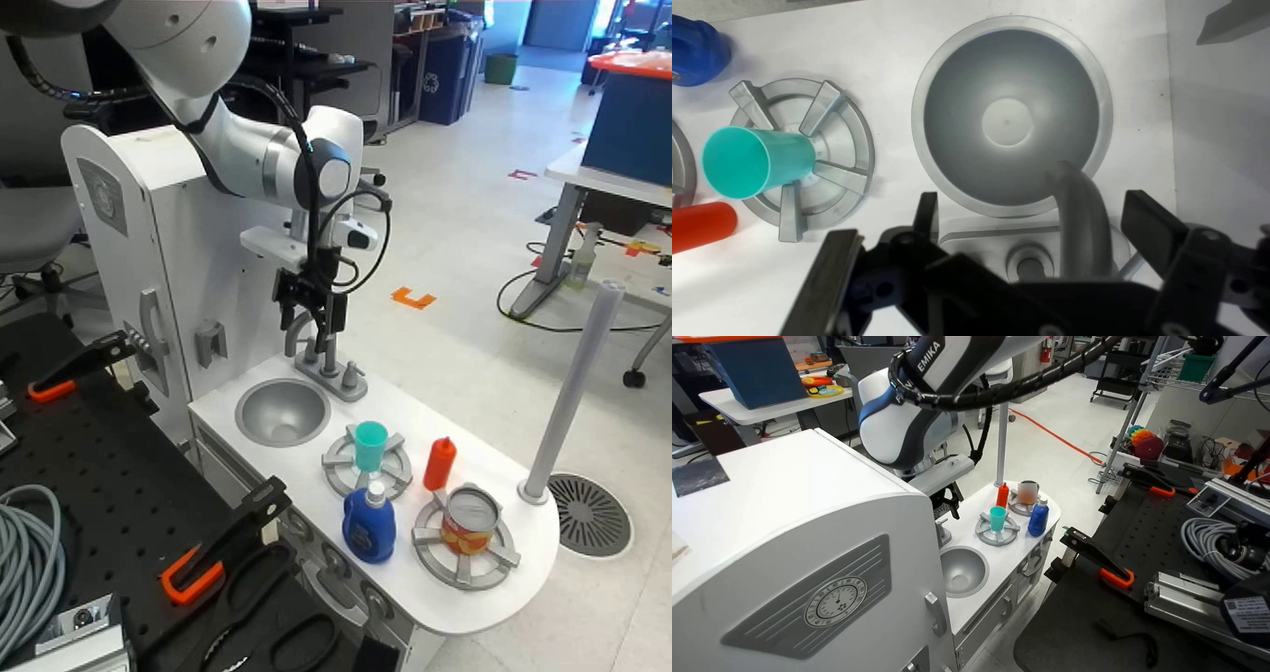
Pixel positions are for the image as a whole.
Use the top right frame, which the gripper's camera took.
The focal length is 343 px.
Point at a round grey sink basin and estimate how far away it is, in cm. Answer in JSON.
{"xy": [1011, 186], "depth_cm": 29.2}
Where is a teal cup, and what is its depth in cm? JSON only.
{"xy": [789, 156], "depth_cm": 24.8}
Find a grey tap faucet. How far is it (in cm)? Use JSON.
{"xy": [1083, 219], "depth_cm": 12.8}
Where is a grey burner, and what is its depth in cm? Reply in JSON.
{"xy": [863, 140], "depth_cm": 28.5}
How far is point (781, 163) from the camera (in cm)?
23.9
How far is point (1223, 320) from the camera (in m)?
0.23
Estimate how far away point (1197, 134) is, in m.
0.23
